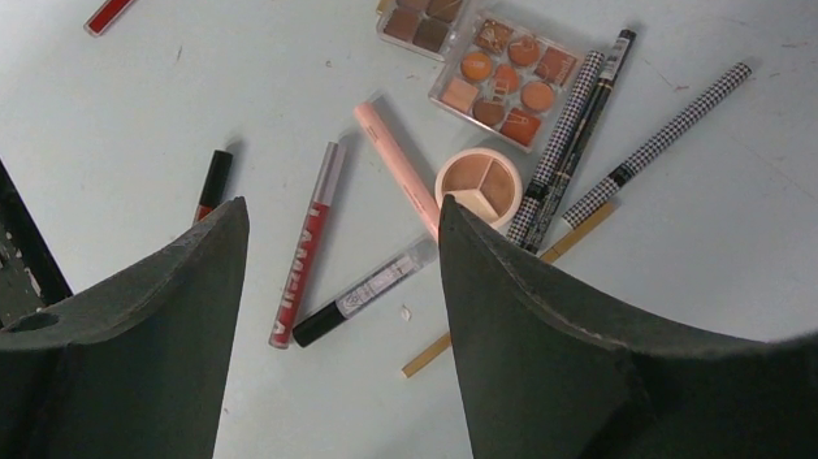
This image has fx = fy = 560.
Which is closer to the tips of the gripper's fingers, the small palette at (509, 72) or the round compact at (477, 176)?

The round compact

Down or up: in the picture, where is the red gloss tube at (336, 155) compared with the small palette?

Down

Moving the small palette horizontally to reach the red gloss tube: right or left?

Left

